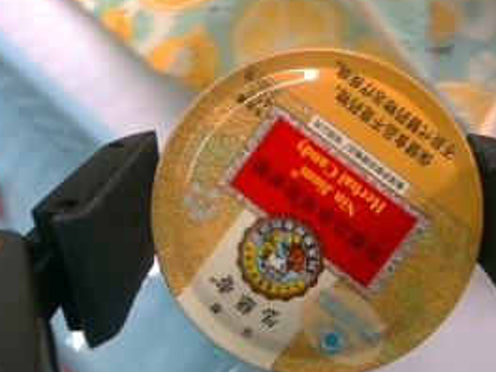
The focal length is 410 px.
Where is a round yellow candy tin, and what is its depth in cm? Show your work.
Location: (316, 194)
Edges: (153, 213), (481, 213)
Apparent span = 481 − 153 = 328 px
Actual span ≈ 6.4 cm
Distance from the camera = focal length × actual span / apparent span = 410 × 6.4 / 328 = 8.0 cm
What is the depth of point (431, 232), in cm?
7.9
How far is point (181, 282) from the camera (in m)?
0.080
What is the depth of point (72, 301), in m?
0.070
